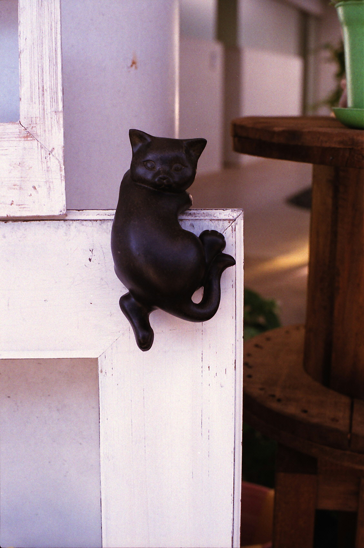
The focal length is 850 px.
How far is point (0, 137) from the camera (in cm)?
62.7
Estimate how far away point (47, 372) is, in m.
0.761
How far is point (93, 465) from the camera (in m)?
0.779
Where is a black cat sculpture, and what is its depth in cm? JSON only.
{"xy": [162, 238], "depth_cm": 58.4}
